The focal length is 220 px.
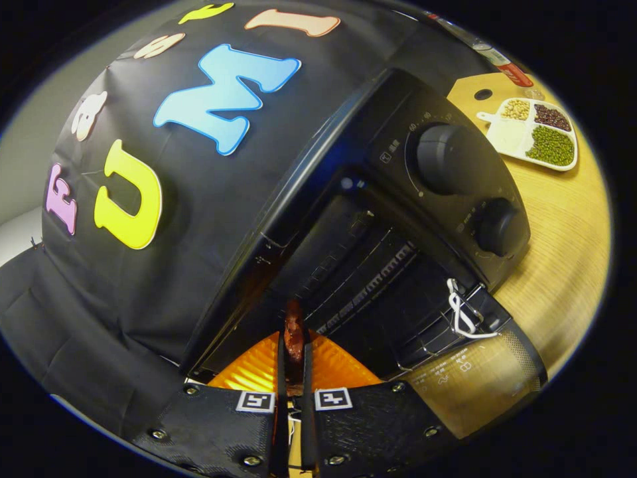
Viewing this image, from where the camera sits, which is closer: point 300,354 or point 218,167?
point 300,354

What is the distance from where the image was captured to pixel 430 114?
73mm

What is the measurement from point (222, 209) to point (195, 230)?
95mm

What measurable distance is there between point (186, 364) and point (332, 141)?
22.3cm

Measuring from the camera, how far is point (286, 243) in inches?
3.52

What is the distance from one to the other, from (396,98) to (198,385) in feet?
0.498

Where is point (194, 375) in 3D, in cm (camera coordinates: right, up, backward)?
(-12.3, -16.2, -15.0)

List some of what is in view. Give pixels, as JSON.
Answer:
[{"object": "oven door", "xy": [474, 378]}, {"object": "electric oven", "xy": [395, 219]}, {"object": "tabletop", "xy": [567, 226]}]

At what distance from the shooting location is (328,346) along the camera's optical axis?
0.108m

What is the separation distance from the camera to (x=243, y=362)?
85mm

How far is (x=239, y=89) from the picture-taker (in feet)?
1.076

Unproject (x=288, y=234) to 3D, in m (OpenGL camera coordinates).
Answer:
(-0.012, 0.002, -0.087)

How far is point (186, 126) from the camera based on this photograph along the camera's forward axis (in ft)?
1.130

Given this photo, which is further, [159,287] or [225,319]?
[159,287]

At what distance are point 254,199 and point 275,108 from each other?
0.228 m

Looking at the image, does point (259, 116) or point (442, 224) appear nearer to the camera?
point (442, 224)

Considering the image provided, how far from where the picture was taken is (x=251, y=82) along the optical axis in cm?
32.4

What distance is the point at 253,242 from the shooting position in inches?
3.44
